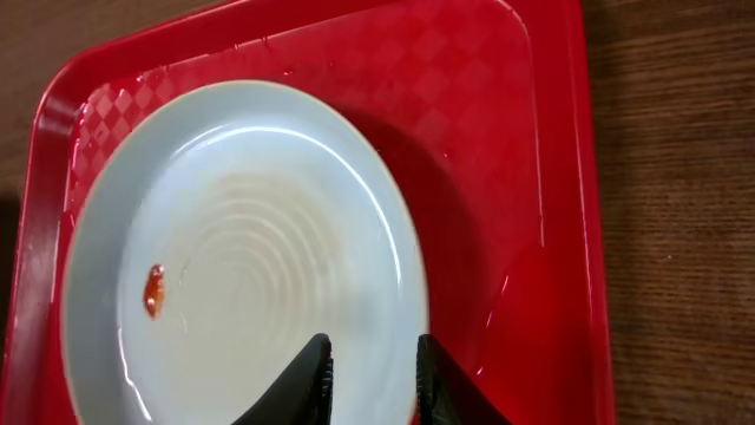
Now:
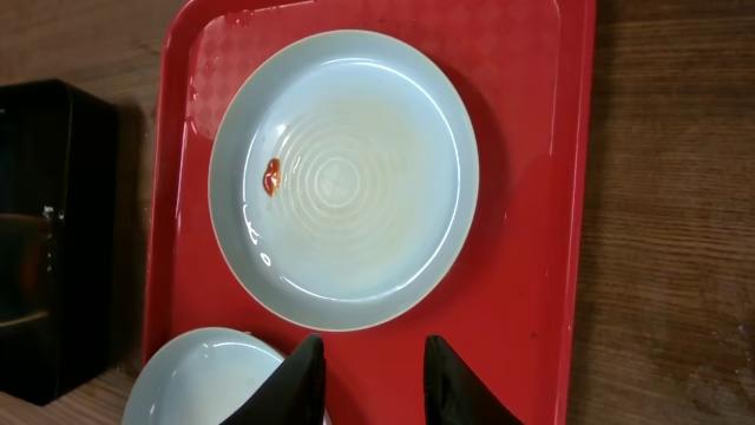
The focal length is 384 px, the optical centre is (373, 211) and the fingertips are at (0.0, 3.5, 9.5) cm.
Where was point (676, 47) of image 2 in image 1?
[718, 68]
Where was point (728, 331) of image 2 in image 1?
out of view
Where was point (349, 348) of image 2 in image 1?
out of view
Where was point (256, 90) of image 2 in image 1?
[127, 171]
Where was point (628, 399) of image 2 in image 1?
out of view
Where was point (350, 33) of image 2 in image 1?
[237, 86]
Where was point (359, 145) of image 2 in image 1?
[263, 240]
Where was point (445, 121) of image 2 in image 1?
[373, 200]
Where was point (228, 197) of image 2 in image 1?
[96, 324]
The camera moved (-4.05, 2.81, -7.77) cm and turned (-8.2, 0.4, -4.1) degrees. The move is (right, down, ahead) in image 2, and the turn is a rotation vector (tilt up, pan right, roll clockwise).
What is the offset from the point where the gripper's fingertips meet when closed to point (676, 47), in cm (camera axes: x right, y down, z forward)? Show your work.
Same point in image 1: (718, 68)
Lens distortion: small
With the camera's turn undone = (718, 68) rotated by (8.2, -0.4, 4.1) degrees = (746, 30)
Shift in x = 746 - 676 = 70 px
Pixels from centre = 746 - 373 = 373 px
Depth = (focal length * move right - pixels from centre * move ahead) / shift = (384 * (-4.05) - 373 * (-7.77)) / 70 = (-1555.2 - (-2898.21)) / 70 = 1343.01 / 70 = 19.2 cm
Right of the camera = (x - centre x) * depth / focal length = (676 - 373) * 19.2 / 384 = 15.1 cm
Down from the camera = (y - centre y) * depth / focal length = (47 - 211) * 19.2 / 384 = -8.2 cm
Offset = (right, down, depth) - fingertips = (15.1, -8.2, 19.2) - (0.0, 3.5, 9.5) = (15.1, -11.7, 9.7) cm
Between the fingers? no
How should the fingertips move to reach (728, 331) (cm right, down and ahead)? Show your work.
Same point in image 1: out of view, so can't triangulate
Depth by eye ~ 18.3 cm
Right of the camera ~ 17.1 cm
Down from the camera ~ 5.8 cm
Offset = (right, down, depth) - fingertips = (17.1, 5.8, 18.3) - (0.0, 3.5, 9.5) = (17.1, 2.3, 8.8) cm
Between the fingers? no
